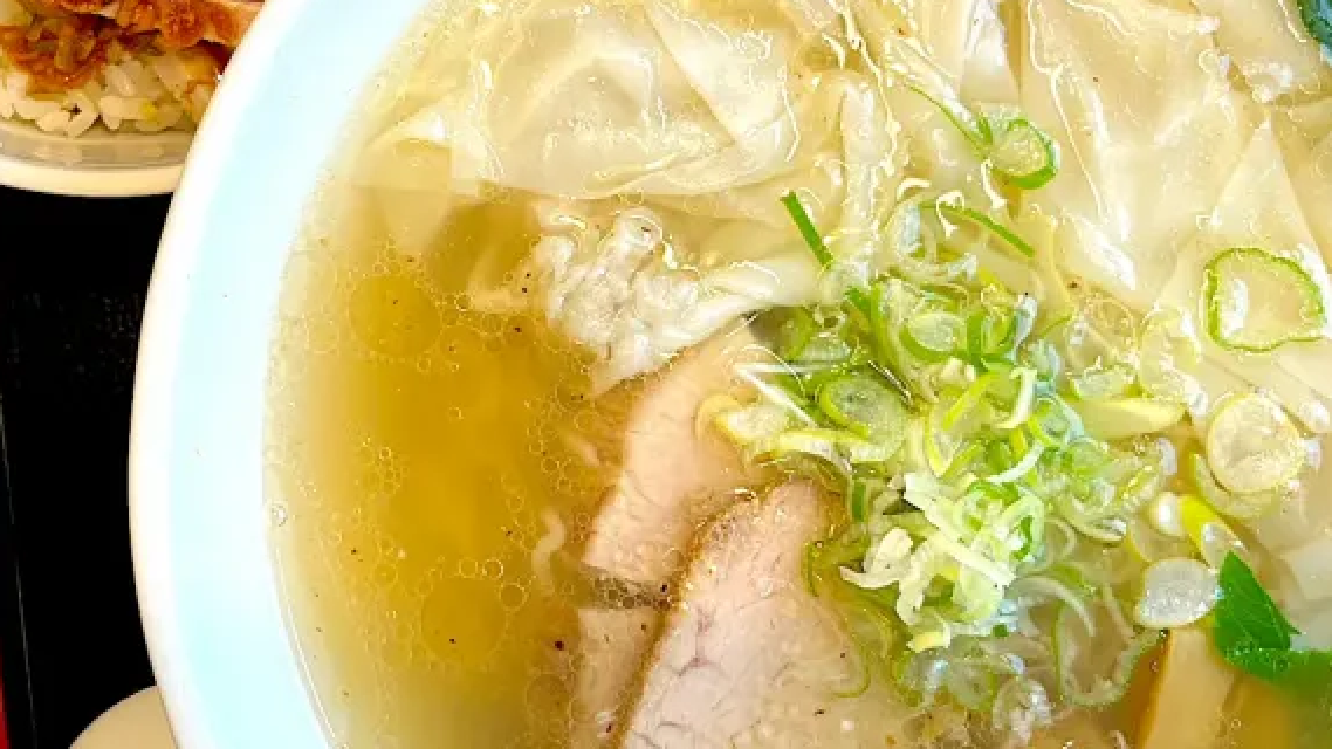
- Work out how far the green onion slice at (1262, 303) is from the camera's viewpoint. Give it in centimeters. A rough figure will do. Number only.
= 28
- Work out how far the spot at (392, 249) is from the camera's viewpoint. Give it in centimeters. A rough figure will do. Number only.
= 28
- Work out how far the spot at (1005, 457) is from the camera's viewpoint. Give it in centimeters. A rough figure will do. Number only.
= 27
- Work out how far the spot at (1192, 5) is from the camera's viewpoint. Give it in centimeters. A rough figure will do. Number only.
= 28
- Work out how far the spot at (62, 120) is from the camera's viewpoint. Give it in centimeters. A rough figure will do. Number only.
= 32
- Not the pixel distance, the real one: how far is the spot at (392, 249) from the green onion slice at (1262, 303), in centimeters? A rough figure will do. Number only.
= 12
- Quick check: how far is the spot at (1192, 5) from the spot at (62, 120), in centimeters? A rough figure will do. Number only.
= 17
